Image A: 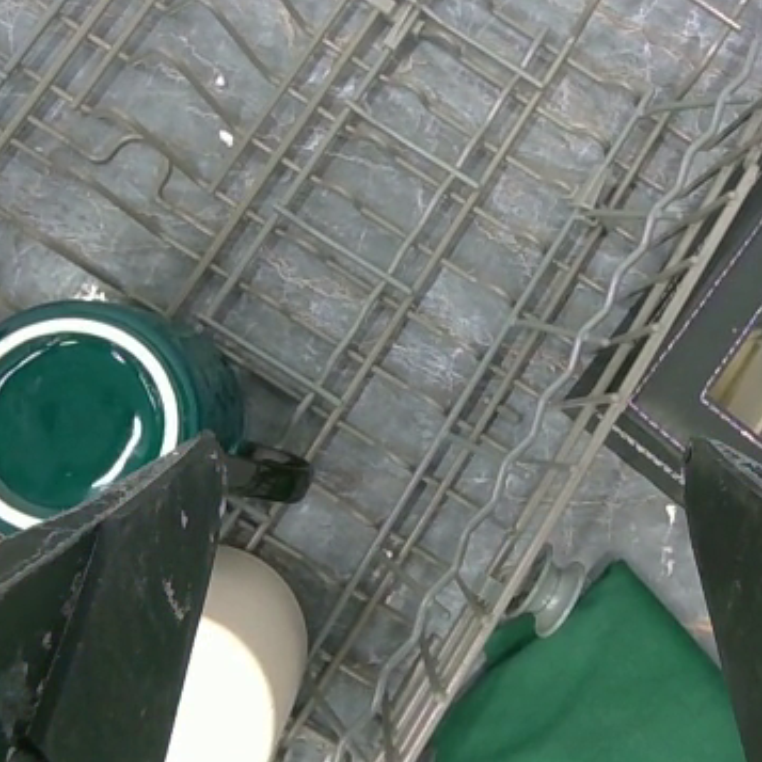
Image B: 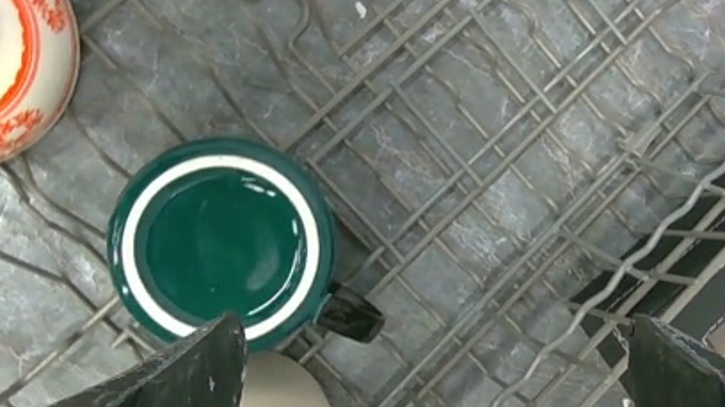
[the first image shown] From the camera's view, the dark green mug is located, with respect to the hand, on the left.
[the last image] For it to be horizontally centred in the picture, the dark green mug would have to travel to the right.
